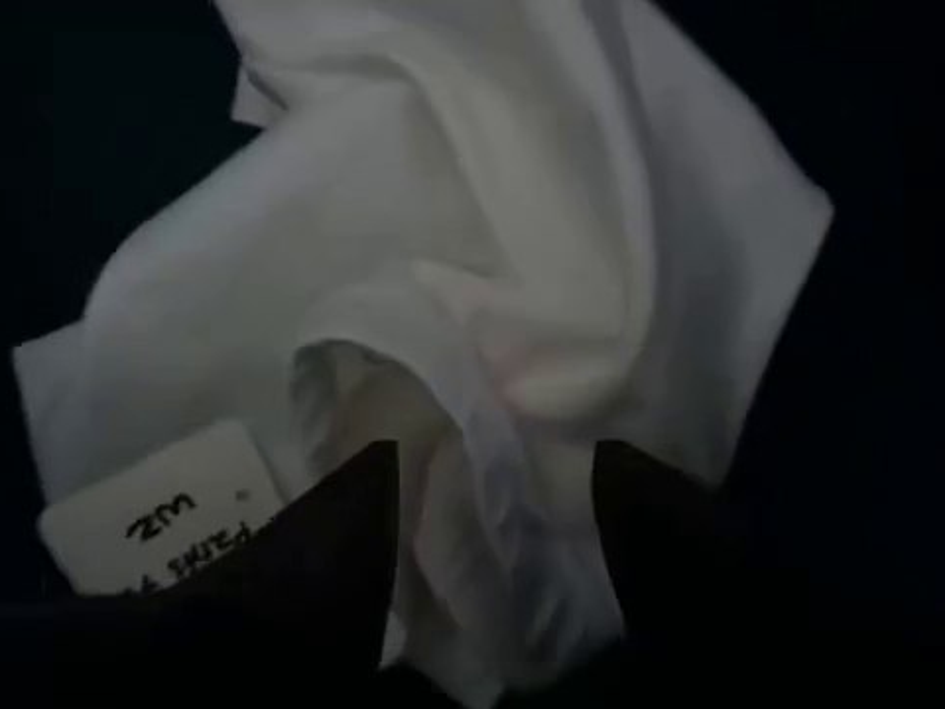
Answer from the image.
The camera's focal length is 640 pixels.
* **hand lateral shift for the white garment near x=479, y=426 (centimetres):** left: 0.2
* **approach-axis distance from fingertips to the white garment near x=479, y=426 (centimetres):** 1.4
